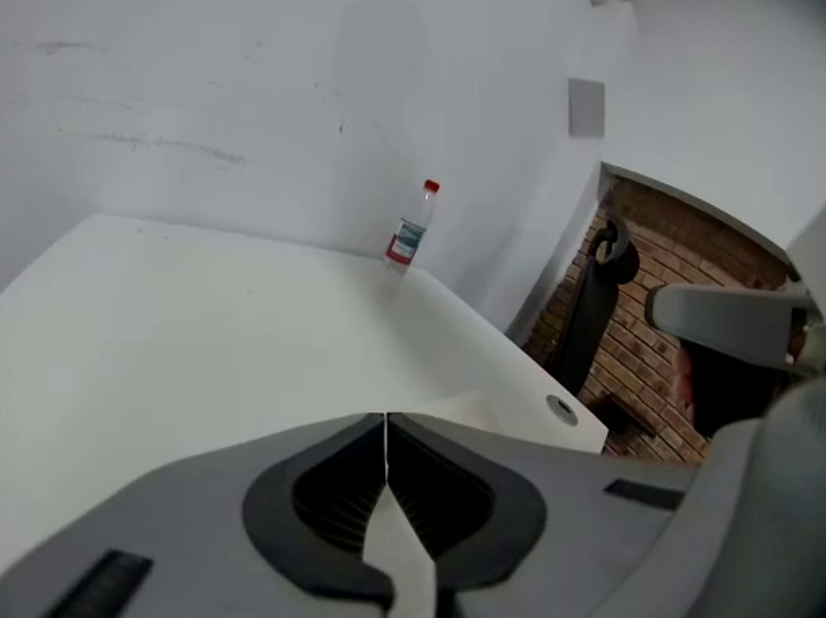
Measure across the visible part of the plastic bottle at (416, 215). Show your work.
True size ≈ 19.8 cm
Edge pixels: (395, 262), (433, 182)
Apparent size = sqrt((433 - 395)^2 + (262 - 182)^2) = 89 px
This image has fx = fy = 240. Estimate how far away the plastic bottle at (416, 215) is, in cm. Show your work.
Depth = focal length * true size / apparent size = 240 * 19.8 / 89 = 53.4 cm
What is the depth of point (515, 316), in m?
0.955
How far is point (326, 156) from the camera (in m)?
0.458
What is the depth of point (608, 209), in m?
0.826
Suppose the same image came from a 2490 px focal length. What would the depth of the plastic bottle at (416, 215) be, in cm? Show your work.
Depth = focal length * true size / apparent size = 2490 * 19.8 / 89 = 554.0 cm
